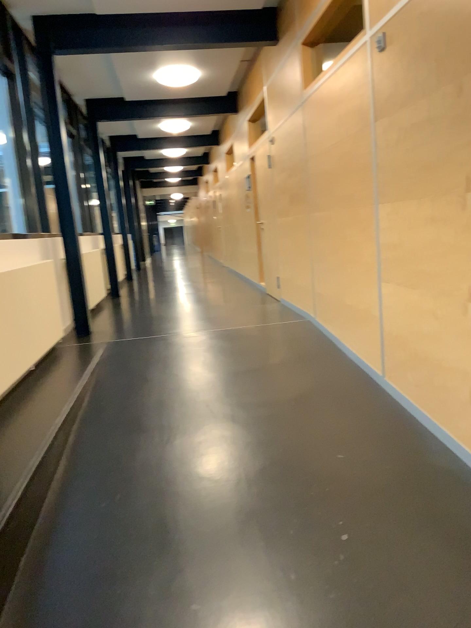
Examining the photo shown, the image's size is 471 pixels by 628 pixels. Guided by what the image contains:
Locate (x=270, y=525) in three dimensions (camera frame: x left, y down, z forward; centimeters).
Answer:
(-15, 92, 221)

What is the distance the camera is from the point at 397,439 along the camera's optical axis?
284 cm

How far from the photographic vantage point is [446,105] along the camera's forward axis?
2432 mm

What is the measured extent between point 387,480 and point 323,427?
25.0 inches

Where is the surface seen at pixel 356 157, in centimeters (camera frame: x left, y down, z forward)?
(-83, -103, 356)

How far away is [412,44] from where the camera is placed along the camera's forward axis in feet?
8.71

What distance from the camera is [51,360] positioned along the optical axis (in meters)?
4.27

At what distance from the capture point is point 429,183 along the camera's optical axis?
2631 millimetres

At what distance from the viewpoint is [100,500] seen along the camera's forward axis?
8.08ft

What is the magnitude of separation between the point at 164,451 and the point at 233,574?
3.41 ft

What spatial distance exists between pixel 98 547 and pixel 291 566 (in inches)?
31.5

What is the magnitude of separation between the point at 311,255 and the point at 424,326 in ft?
6.47

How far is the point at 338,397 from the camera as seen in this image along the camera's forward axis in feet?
11.4

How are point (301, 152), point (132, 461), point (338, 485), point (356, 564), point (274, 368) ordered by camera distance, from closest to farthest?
point (356, 564)
point (338, 485)
point (132, 461)
point (274, 368)
point (301, 152)

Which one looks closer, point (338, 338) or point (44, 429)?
point (44, 429)

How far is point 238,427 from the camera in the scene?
3127 millimetres

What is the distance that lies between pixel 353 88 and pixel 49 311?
119 inches

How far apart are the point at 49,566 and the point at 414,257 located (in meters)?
2.30

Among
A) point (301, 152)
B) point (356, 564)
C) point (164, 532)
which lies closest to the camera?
point (356, 564)

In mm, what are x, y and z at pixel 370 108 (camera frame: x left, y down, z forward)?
(-802, -1174, 3070)

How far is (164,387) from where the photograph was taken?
3816 millimetres

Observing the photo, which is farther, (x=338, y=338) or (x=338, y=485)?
(x=338, y=338)

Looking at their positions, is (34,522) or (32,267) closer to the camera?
(34,522)
